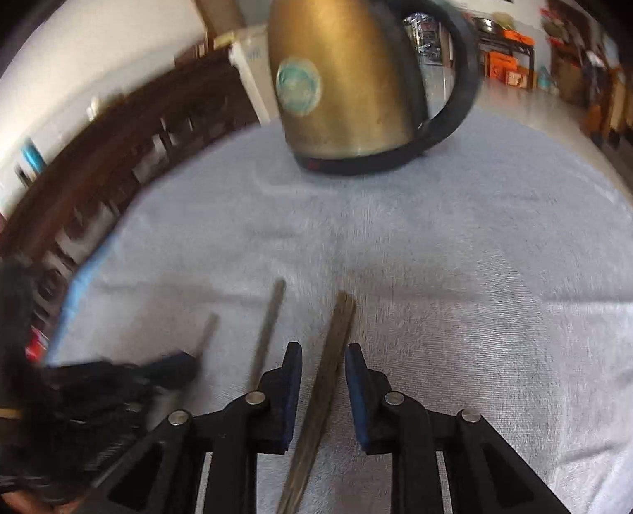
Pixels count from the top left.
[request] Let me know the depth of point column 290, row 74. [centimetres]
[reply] 16.2 centimetres.
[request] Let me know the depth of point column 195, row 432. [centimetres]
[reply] 6.2 centimetres.
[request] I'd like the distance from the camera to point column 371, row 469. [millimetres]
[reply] 97 millimetres.
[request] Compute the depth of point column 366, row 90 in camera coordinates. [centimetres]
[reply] 15.7 centimetres.
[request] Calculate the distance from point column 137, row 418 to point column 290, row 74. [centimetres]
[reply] 26.0 centimetres.
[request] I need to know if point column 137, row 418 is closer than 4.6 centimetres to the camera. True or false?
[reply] False.
